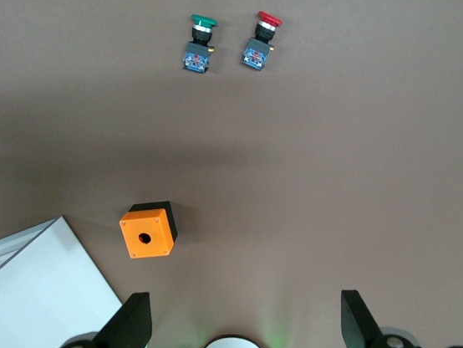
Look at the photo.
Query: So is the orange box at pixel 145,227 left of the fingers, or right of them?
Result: left
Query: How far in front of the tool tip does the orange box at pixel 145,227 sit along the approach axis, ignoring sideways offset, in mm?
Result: 390 mm
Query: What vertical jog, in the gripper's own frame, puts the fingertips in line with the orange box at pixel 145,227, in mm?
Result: 71 mm down
